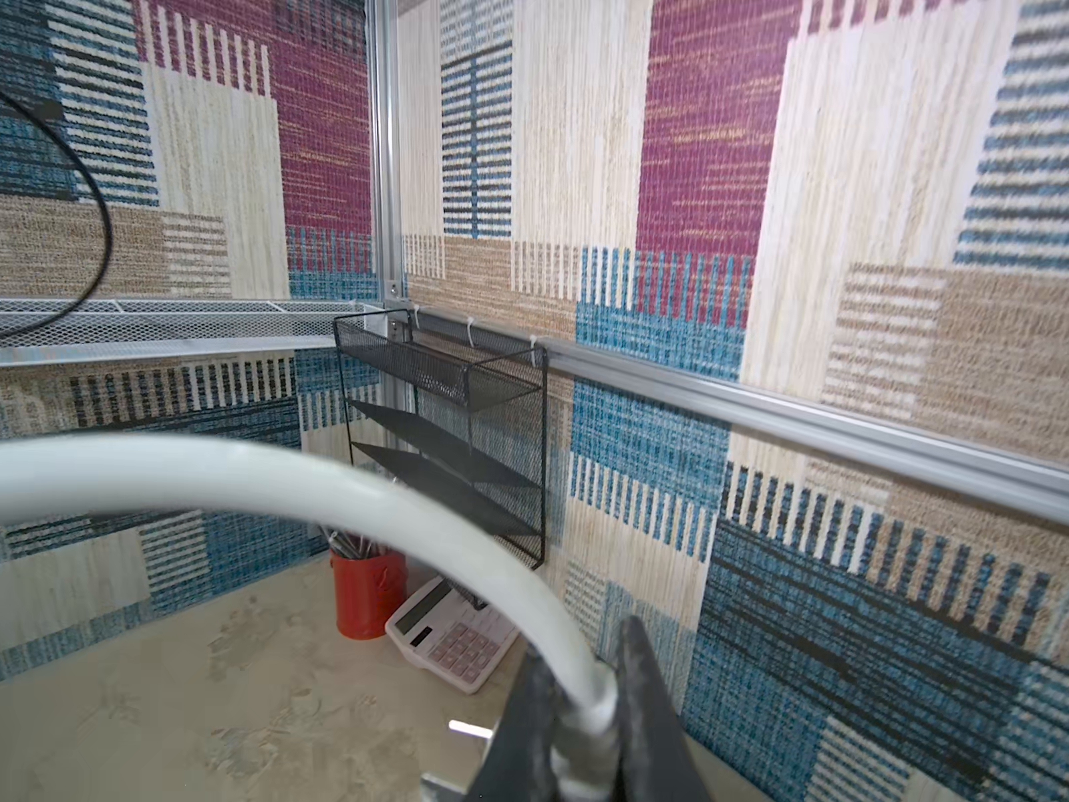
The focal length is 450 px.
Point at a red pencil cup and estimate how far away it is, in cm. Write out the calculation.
Pixel: (369, 580)
Opposite edges: (368, 558), (370, 638)
Span in pixels = sqrt((370 - 368)^2 + (638 - 558)^2) = 80 px
Real span ≈ 11.1 cm
Depth = focal length * real span / span in pixels = 450 * 11.1 / 80 = 62.4 cm
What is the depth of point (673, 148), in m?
0.45
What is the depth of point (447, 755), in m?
0.48
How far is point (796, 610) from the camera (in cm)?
45.1
